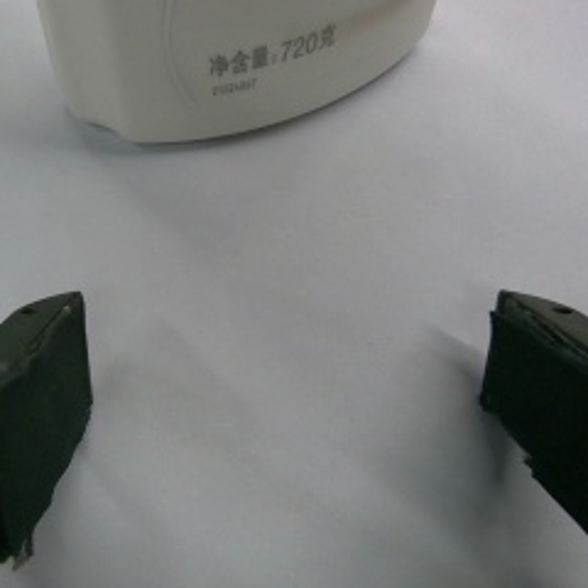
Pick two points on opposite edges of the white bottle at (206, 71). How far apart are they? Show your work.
Actual size ≈ 8.3 cm
Edges: (55, 71), (385, 71)
Size in pixels = 385 − 55 = 330 px
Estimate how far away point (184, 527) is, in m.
0.094
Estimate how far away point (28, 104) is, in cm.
14.1
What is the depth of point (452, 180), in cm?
12.9
